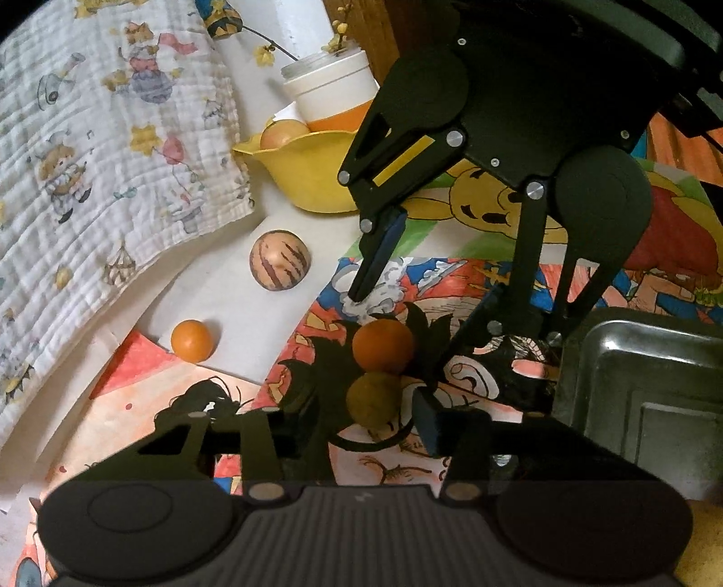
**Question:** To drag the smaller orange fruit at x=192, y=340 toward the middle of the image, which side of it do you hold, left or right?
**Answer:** right

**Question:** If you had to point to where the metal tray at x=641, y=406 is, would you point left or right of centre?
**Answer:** right

